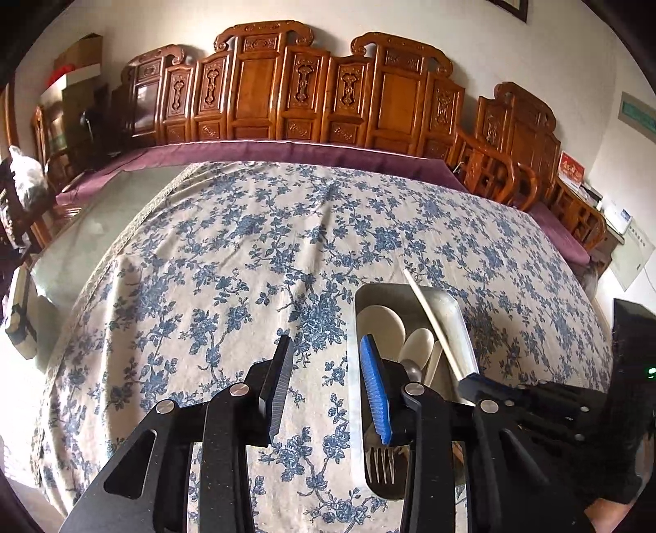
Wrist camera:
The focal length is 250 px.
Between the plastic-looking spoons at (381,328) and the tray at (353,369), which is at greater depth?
the plastic-looking spoons
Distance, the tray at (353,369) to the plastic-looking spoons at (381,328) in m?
0.062 m
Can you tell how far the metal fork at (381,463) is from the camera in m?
0.169 m
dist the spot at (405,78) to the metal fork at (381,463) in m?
1.395 m
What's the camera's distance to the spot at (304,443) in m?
0.195 m
